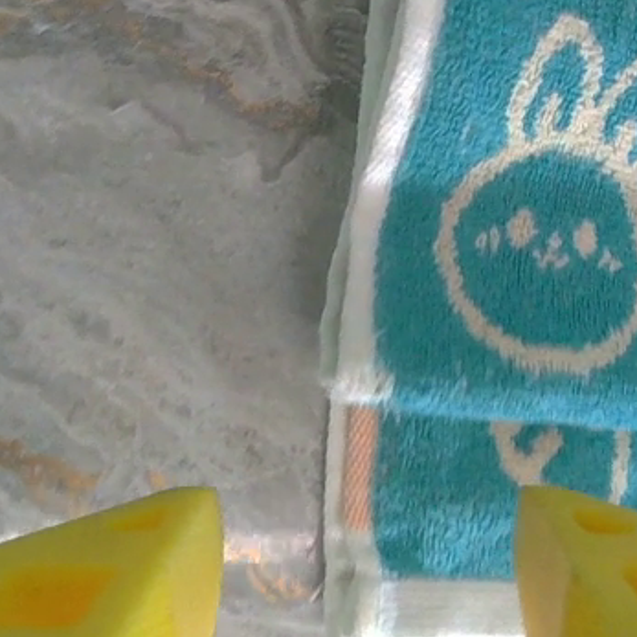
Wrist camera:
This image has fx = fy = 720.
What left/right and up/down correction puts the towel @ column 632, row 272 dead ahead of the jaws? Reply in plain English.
Slide 2 in right and 0 in up.

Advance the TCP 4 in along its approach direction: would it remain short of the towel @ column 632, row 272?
No.

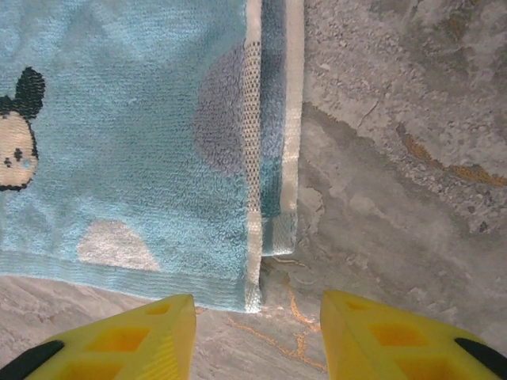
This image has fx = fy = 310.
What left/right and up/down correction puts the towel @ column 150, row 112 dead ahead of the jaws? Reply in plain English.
Slide 2 in left and 2 in up.

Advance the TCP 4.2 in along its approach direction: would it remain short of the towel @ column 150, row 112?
No.

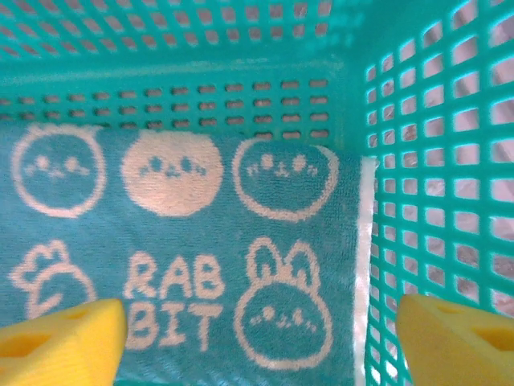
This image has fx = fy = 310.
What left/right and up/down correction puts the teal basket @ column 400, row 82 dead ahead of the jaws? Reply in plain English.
Slide 2 in right and 2 in up.

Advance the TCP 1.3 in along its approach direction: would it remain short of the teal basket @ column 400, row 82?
Yes.

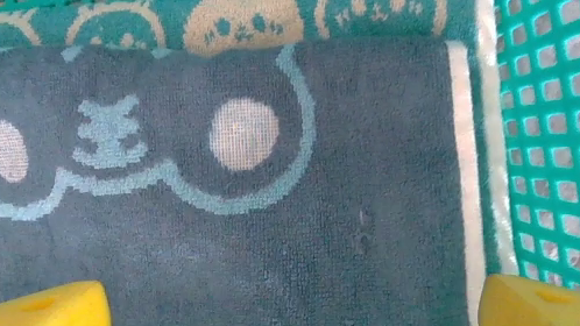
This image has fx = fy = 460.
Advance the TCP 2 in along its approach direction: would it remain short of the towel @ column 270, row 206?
Yes.

